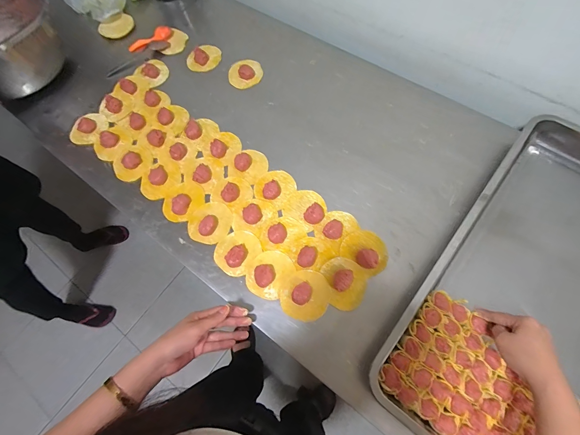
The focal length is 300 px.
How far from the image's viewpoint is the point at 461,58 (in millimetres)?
608

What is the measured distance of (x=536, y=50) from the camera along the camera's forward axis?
0.536 metres

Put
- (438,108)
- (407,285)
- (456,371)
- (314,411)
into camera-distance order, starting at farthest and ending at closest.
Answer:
(314,411), (438,108), (407,285), (456,371)

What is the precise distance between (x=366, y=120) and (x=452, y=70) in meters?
0.219

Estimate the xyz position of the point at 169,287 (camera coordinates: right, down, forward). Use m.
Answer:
(-0.538, 0.314, 1.318)

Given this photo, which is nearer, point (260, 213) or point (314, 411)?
point (260, 213)

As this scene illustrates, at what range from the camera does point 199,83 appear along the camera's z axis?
69.1 cm

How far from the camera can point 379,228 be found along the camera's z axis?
0.543m

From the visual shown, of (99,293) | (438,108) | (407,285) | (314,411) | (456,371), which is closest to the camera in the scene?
(456,371)

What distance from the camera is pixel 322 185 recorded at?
58.2 centimetres

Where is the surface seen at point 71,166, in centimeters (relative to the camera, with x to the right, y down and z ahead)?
(-45.9, -10.7, 62.1)

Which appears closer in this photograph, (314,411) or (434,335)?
(434,335)

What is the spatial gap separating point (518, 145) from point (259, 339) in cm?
104.9

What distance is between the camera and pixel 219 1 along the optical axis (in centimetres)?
82.3

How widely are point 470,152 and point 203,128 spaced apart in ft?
1.771

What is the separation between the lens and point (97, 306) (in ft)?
4.187

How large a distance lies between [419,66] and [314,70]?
0.231 m

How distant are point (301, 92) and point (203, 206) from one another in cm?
32.8

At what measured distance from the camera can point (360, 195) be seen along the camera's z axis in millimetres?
569

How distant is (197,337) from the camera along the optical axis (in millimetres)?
412

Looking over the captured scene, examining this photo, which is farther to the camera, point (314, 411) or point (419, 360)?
point (314, 411)

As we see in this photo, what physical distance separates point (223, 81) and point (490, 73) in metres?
0.566

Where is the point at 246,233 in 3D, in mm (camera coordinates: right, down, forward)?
(-81, 29, 548)
